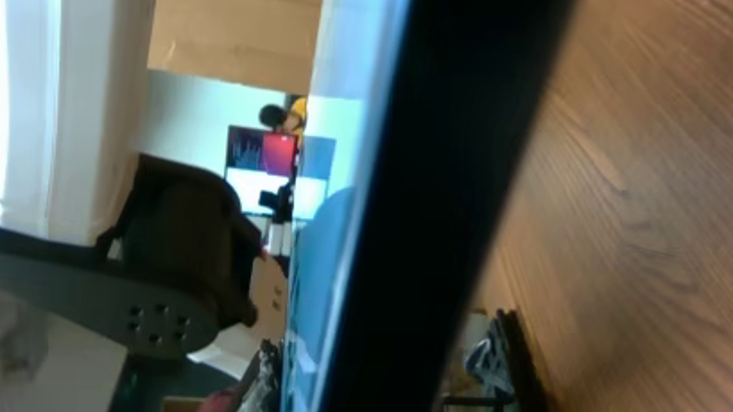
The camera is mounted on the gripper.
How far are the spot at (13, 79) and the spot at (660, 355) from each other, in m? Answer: It comes to 0.399 metres.
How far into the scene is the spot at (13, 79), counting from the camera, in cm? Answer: Around 21.5 centimetres.
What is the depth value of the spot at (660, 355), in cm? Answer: Depth: 39.3 centimetres.
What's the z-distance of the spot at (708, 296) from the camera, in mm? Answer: Approximately 359 millimetres.
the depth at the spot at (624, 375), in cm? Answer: Around 42.6 centimetres.
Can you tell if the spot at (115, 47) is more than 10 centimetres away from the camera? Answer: Yes
